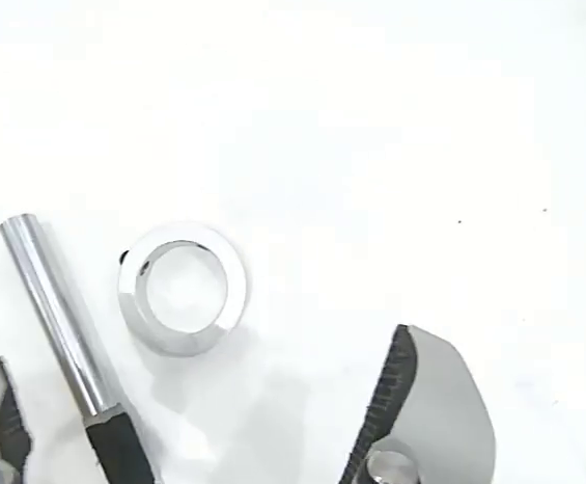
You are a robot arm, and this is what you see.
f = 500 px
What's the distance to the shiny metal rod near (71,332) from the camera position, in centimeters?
18.4 centimeters.

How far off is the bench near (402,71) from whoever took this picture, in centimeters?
20.7 centimeters.

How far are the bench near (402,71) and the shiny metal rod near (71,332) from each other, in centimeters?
16.2 centimeters.

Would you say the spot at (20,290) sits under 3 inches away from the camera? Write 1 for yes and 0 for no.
0

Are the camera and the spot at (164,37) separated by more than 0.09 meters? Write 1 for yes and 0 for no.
1

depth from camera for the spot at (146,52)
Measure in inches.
8.2 inches.

